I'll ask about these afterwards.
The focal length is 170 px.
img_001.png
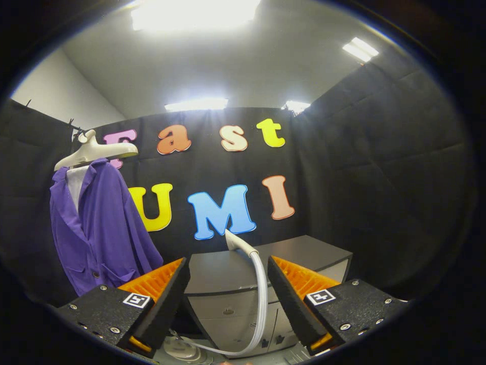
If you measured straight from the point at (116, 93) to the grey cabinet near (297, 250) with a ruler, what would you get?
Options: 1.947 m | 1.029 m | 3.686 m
3.686 m

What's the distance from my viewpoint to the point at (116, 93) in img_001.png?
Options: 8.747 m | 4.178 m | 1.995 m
1.995 m

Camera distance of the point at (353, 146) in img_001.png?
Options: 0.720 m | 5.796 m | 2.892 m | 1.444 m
0.720 m

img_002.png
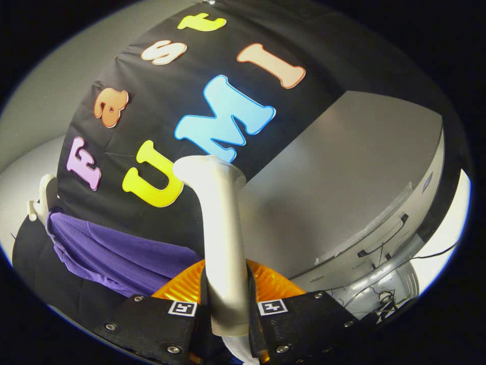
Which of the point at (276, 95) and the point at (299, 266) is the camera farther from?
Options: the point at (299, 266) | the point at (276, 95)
the point at (276, 95)

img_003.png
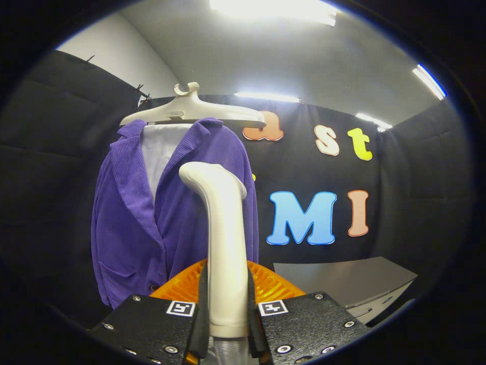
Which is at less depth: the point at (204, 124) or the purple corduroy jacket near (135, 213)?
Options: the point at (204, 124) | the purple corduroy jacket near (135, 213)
the purple corduroy jacket near (135, 213)

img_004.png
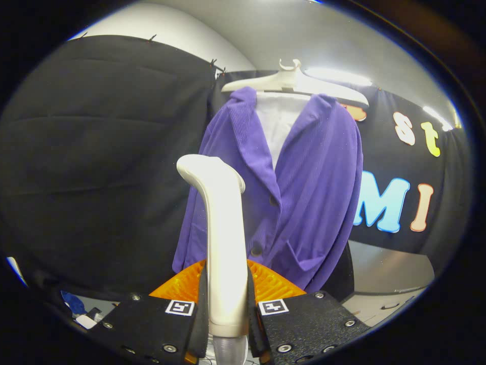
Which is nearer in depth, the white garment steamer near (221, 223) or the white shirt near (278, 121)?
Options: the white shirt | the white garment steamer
the white garment steamer

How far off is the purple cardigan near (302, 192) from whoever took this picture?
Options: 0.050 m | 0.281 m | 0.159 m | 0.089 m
0.281 m

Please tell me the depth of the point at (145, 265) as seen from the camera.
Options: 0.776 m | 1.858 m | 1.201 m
0.776 m

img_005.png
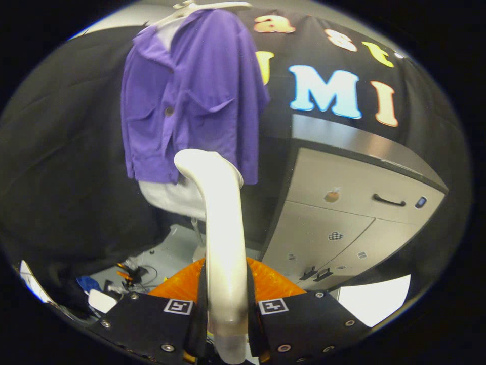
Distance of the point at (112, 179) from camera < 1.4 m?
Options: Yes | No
Yes

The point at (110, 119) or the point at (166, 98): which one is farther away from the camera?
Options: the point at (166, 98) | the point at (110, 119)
the point at (110, 119)

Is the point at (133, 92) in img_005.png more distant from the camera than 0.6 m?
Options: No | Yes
No

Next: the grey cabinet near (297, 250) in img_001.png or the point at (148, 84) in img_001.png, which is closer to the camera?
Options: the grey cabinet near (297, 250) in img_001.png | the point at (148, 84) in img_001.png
the grey cabinet near (297, 250) in img_001.png

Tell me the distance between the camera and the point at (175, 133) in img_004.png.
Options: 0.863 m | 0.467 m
0.863 m

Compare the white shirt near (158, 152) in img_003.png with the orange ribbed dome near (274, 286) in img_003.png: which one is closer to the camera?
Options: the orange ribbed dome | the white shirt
the orange ribbed dome

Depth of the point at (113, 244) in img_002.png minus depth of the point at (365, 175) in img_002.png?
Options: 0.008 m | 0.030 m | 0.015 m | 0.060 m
0.030 m

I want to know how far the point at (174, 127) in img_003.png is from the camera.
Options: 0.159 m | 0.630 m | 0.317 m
0.317 m

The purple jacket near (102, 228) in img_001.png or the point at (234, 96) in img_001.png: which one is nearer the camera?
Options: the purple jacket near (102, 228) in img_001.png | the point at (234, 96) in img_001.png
the purple jacket near (102, 228) in img_001.png

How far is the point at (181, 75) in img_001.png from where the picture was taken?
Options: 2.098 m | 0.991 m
2.098 m

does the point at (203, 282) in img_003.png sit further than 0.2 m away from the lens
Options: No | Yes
No

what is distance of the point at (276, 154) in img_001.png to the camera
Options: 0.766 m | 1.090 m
1.090 m

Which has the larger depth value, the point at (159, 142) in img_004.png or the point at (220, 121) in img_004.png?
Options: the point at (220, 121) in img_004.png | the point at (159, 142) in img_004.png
the point at (159, 142) in img_004.png

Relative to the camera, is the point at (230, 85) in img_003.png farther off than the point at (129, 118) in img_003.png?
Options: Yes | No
Yes

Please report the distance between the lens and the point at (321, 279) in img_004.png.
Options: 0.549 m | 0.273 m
0.273 m

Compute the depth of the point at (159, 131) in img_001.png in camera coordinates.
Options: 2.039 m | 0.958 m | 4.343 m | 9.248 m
0.958 m

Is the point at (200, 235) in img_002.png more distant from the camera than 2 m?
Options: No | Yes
No

